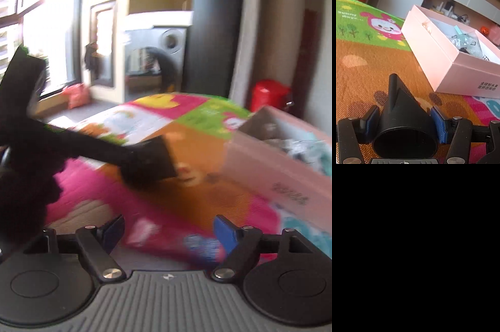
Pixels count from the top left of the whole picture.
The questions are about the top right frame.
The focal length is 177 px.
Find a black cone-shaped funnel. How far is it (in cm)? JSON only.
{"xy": [403, 115], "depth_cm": 11.7}
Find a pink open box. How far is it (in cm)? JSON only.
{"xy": [459, 63], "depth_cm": 22.1}
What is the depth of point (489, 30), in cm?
263.8
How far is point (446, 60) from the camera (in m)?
0.227
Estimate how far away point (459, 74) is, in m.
0.232
